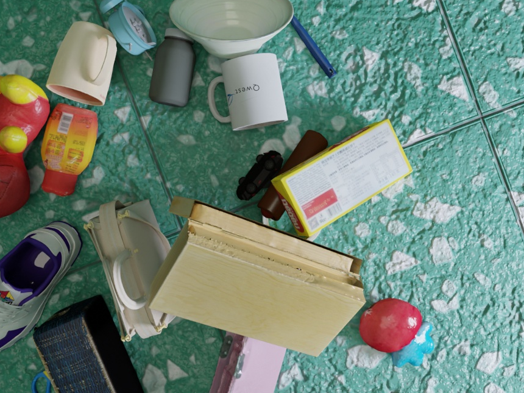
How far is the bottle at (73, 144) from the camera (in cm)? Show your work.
Endpoints: (78, 107), (57, 195)
Physical size ≈ 13.5 cm
Apparent size = √((78 - 57)² + (195 - 107)²) = 90 px
Focal length ≈ 560 px
Depth = focal length · physical size / apparent size = 560 · 13.5 / 90 = 84.0 cm
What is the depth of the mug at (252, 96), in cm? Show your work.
Endpoints: (208, 100), (282, 86)
Physical size ≈ 11.3 cm
Apparent size = √((282 - 208)² + (100 - 86)²) = 75 px
Depth = focal length · physical size / apparent size = 560 · 11.3 / 75 = 84.4 cm
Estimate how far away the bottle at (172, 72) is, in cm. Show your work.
Endpoints: (177, 28), (165, 105)
Physical size ≈ 11.5 cm
Apparent size = √((177 - 165)² + (105 - 28)²) = 78 px
Depth = focal length · physical size / apparent size = 560 · 11.5 / 78 = 82.6 cm
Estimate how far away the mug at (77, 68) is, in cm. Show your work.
Endpoints: (96, 24), (73, 100)
Physical size ≈ 11.5 cm
Apparent size = √((96 - 73)² + (100 - 24)²) = 79 px
Depth = focal length · physical size / apparent size = 560 · 11.5 / 79 = 81.5 cm
